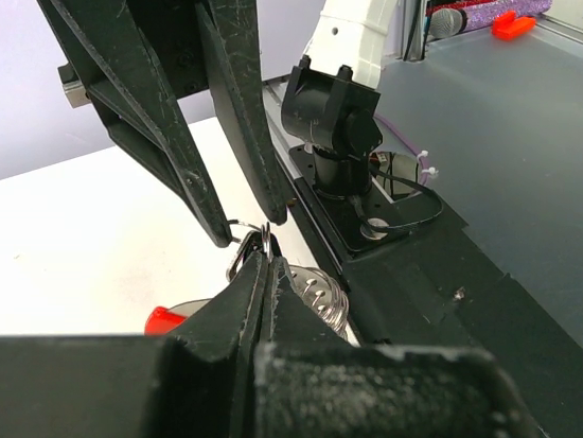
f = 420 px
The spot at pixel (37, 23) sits 53.5 centimeters from the camera.
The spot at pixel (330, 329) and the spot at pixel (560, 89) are 67.4 centimeters apart.
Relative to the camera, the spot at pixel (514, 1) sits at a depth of 75.9 centimeters.
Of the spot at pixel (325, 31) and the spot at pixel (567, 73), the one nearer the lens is the spot at pixel (325, 31).
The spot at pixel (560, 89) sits 60.0 centimeters from the camera.
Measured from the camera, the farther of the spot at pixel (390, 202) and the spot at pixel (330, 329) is the spot at pixel (390, 202).
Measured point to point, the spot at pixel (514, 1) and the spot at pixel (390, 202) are 56.0 centimeters apart.
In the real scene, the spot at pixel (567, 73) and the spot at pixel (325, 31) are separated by 46.5 centimeters, point to point.
